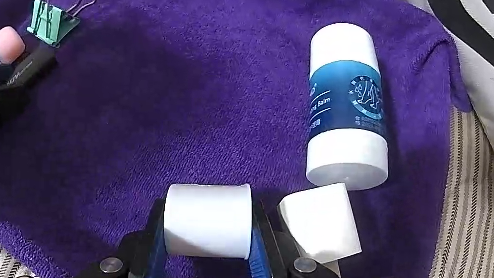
the white roll at pixel (205, 219) grip opening: 3.1 centimeters
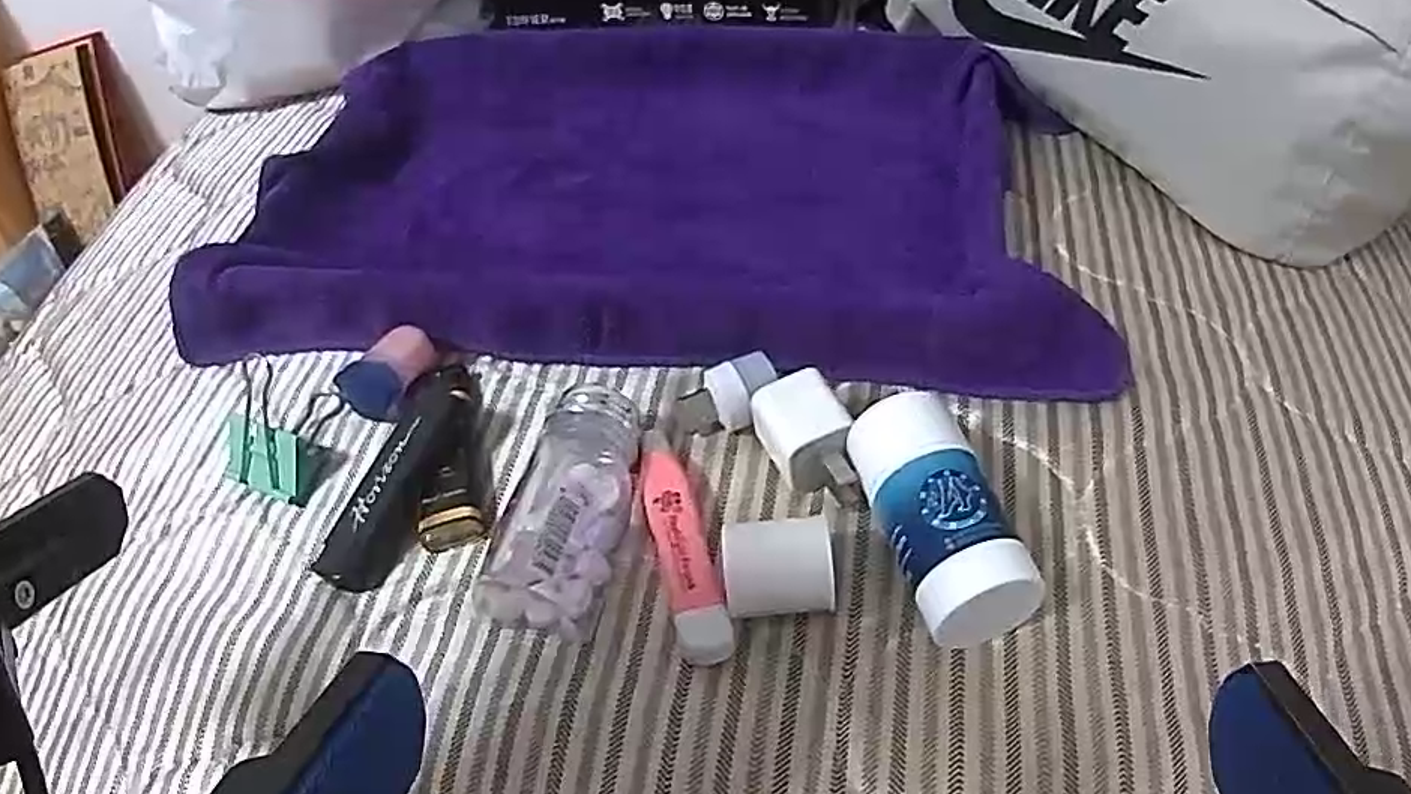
the blue-labelled white bottle grip opening: 3.4 centimeters
